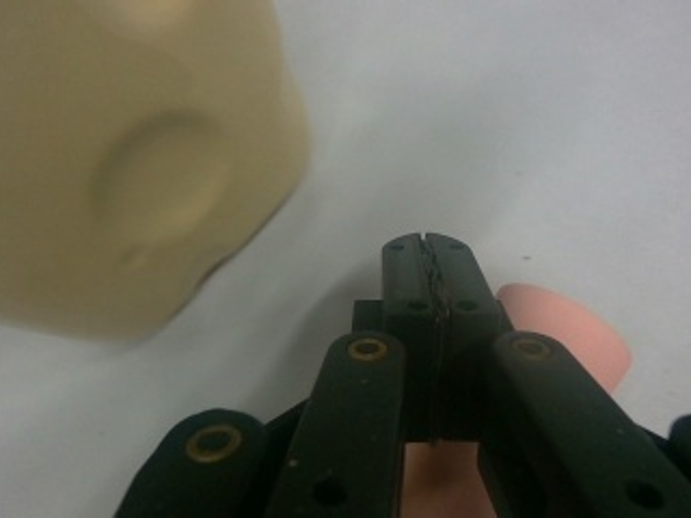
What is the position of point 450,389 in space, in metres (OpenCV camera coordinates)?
(0.018, 0.023, 0.080)

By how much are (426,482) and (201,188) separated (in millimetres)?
72

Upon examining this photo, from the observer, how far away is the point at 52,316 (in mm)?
92

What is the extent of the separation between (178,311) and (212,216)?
0.04 meters

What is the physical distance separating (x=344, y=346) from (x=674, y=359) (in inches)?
3.47

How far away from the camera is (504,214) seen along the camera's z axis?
0.416 feet

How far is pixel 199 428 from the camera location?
62mm

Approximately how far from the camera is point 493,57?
0.474 ft

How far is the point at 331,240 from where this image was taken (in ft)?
0.43

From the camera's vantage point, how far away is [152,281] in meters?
0.11

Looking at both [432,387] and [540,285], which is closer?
[432,387]

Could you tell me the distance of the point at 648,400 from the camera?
10.7 cm

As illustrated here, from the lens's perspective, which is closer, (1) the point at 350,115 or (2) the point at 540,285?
(2) the point at 540,285

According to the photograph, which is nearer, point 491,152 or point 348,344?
point 348,344

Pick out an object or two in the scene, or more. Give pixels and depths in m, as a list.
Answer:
- pink handle [568, 329]: 0.096 m
- cream square container [80, 160]: 0.072 m

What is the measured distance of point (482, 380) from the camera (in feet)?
0.25

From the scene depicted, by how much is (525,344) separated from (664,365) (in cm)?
6.1

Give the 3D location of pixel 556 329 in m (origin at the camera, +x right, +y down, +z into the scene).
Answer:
(0.044, 0.015, 0.094)
